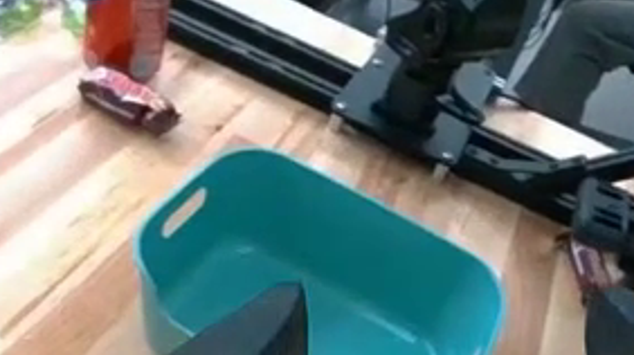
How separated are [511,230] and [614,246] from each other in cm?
14.8

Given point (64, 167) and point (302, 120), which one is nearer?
point (64, 167)

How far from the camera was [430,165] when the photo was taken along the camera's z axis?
0.678m

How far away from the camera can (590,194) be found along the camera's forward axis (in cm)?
51.2

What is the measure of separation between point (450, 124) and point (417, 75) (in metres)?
0.070

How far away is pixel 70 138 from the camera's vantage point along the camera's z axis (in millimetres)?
579

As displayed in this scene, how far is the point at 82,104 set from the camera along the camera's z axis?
0.615 m

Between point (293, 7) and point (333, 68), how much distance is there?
0.143 metres

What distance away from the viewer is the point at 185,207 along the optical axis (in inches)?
18.15

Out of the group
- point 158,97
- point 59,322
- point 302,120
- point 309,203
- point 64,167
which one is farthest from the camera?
point 302,120

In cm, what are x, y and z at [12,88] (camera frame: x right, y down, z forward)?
(-24.1, -7.0, 60.7)

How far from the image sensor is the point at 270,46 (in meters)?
0.742

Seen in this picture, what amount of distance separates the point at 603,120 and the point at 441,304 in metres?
1.725

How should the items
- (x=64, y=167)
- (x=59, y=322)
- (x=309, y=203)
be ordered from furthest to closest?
(x=64, y=167), (x=309, y=203), (x=59, y=322)

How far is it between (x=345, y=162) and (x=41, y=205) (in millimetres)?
253

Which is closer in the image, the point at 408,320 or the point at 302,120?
the point at 408,320

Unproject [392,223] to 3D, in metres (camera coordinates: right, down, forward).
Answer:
(0.051, 0.031, 0.486)

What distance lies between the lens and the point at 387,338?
1.648 ft

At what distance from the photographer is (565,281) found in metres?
0.601

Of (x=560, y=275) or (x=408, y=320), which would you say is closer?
(x=408, y=320)

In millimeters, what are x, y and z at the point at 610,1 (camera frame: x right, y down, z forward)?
(654, -394, 1573)

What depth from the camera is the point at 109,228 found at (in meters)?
0.520

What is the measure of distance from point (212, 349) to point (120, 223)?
1.513 feet
